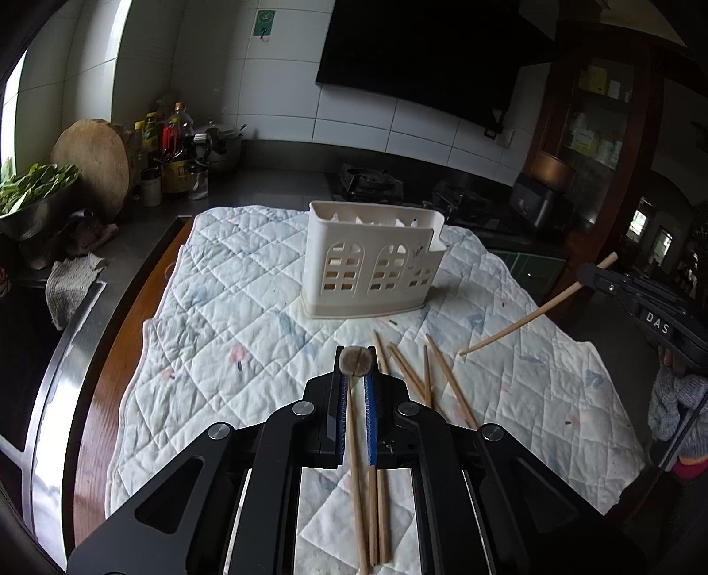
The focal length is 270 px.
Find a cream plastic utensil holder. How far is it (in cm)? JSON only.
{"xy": [372, 258], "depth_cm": 32.7}
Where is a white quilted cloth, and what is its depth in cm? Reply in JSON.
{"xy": [232, 348], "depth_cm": 29.6}
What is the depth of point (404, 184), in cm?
115.2
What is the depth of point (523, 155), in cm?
121.3
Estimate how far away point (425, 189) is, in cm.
119.3
